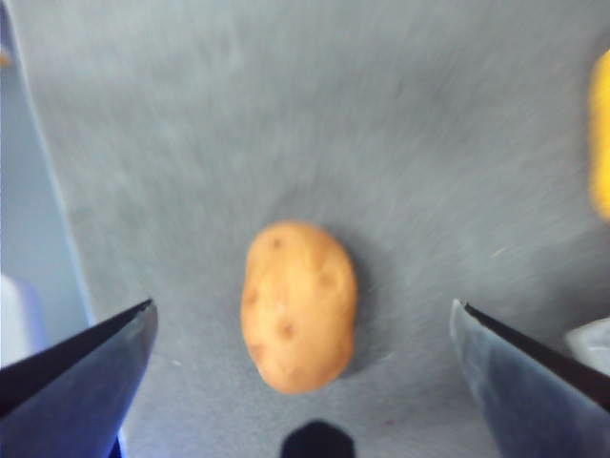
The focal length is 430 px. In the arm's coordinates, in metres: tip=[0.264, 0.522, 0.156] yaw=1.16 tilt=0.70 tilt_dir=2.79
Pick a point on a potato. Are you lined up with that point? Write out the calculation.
Potato: at (298, 304)
Going straight down, the gripper lands at: (318, 333)
Error right in the image ≈ -0.009 m
Error up in the image ≈ 0.013 m
Image right, in the arm's axes = (cos(yaw), sin(yaw)) = (cos(1.16), sin(1.16)) = (0.399, 0.917)
Image up, in the arm's axes = (-sin(yaw), cos(yaw)) = (-0.917, 0.399)
Move = error right · image right + error up · image up = -0.009 · (0.399, 0.917) + 0.013 · (-0.917, 0.399) = (-0.016, -0.003) m
New position = tip + move = (0.264, 0.522) + (-0.016, -0.003) = (0.248, 0.519) m
Length of the move = √((-0.016)² + (-0.003)²) = 0.016 m
Lined up (within 0.02 m)? 0.016 < 0.02, so yes
